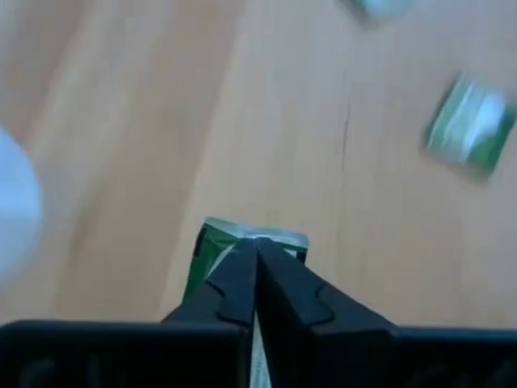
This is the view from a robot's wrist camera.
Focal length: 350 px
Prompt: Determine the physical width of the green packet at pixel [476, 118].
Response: Around 41 millimeters

